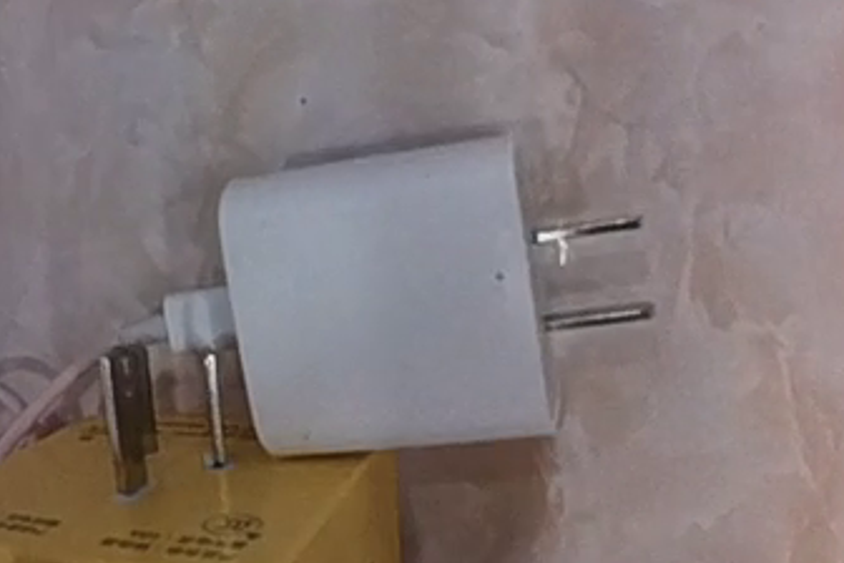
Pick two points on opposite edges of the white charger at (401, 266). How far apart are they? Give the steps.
Physical span ≈ 4.0 cm
Endpoints: (385, 154), (427, 443)
Span in the image = √((427 − 385)² + (443 − 154)²) = 292 px
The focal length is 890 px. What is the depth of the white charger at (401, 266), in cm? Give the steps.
Depth = focal length × physical span / span in the image = 890 × 4.0 / 292 = 12.2 cm
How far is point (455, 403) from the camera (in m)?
0.117
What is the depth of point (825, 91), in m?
0.123
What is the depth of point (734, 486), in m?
0.133
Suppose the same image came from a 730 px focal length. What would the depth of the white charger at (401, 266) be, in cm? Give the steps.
Depth = focal length × physical span / span in the image = 730 × 4.0 / 292 = 10.0 cm
